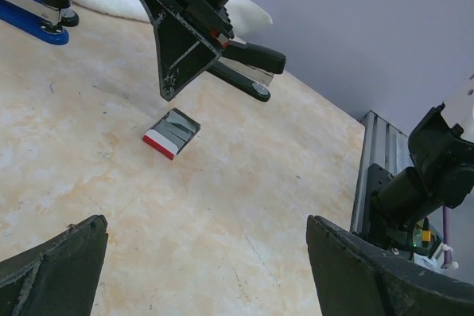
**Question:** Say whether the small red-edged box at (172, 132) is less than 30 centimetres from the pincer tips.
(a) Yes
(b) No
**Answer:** a

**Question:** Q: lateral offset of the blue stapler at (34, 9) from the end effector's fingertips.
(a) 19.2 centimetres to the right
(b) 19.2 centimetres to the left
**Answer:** b

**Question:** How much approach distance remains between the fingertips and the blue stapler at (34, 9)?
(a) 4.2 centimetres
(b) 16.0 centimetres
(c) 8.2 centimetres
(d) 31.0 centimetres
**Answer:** d

